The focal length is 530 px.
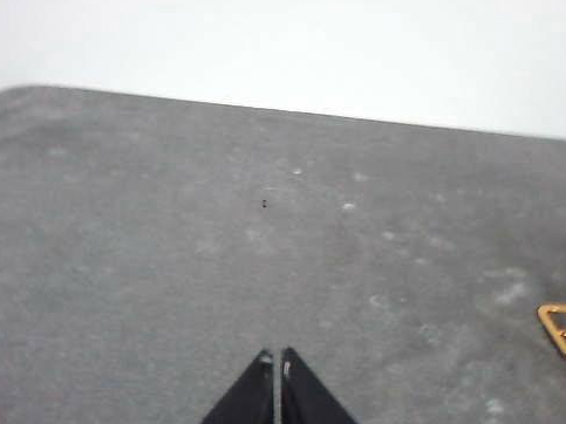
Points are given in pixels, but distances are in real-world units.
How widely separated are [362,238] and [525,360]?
0.519ft

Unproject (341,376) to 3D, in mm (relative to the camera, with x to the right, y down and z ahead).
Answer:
(33, 94, 298)

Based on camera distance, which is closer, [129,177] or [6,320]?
[6,320]

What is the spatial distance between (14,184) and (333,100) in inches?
16.56

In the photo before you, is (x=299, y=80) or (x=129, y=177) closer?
(x=129, y=177)

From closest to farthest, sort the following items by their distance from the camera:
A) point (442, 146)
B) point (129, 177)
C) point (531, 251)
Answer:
point (531, 251) → point (129, 177) → point (442, 146)

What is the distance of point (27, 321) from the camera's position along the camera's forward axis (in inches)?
12.33

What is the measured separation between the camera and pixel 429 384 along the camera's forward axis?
0.983ft

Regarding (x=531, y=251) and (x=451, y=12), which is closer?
(x=531, y=251)

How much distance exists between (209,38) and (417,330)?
0.501m

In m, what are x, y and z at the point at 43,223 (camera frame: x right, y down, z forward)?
(-0.186, 0.009, 0.414)

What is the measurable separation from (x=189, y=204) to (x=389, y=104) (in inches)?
14.75

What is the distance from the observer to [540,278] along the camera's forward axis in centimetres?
41.5

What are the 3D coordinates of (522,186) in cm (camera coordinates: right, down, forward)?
(25.5, -2.7, 57.6)

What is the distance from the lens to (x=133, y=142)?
0.581 metres

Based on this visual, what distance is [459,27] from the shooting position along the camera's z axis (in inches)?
26.80

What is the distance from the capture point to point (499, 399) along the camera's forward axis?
0.295 m

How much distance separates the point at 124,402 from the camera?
0.873 ft

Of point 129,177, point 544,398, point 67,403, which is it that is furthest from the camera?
point 129,177

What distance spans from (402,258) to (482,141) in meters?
0.350

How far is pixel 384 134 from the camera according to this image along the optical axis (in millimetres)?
690

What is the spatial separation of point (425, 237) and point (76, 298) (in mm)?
282

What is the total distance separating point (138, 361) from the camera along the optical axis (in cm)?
29.2
